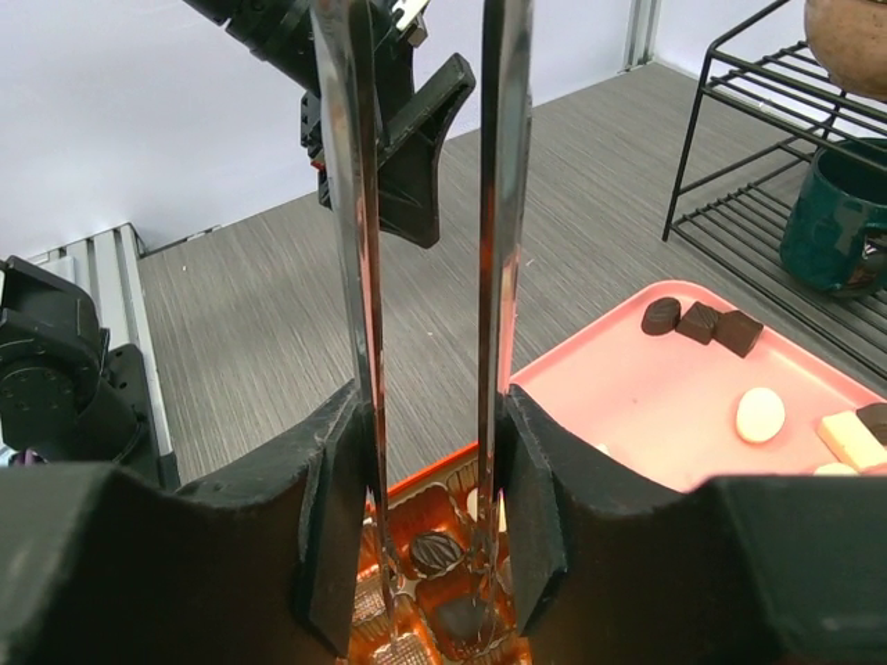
Say the tray at x=647, y=398 is blown leftward. Does it drift toward the edge or the middle of the image?
(A) the edge
(B) the middle
(B) the middle
Suppose another picture is butted against this photo's left edge. Is the teal mug nearer that shared border than the opposite edge?
(A) yes
(B) no
(B) no
